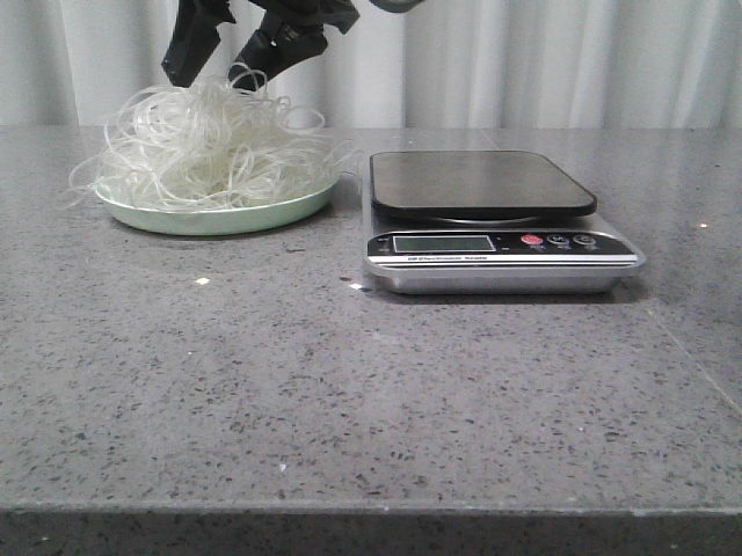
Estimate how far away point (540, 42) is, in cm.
78.8
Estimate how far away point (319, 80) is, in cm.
79.6
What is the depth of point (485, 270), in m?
0.284
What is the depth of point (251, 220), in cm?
37.6
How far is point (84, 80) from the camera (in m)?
0.742
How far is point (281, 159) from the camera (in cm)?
38.8
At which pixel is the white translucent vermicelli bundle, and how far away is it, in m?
(204, 144), 0.773 m
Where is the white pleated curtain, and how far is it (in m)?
(65, 64), 0.827 m
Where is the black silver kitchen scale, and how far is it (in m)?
(511, 222), 0.342 m
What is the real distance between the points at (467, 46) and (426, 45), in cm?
6.4
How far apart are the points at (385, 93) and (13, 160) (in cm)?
52.3
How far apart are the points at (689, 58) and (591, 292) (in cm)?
60.0
